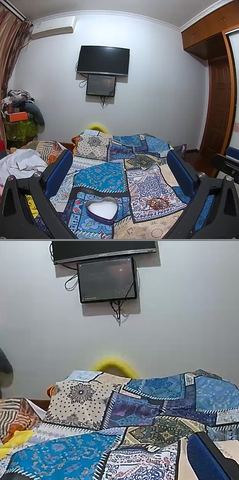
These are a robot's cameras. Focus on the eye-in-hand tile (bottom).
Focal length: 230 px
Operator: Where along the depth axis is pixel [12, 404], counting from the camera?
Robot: 47 in
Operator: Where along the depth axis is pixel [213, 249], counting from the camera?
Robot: 56 in
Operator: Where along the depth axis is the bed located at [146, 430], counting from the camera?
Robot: 25 in
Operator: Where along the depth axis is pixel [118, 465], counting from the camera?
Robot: 19 in
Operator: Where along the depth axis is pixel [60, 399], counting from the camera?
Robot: 34 in
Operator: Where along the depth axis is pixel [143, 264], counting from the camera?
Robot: 60 in
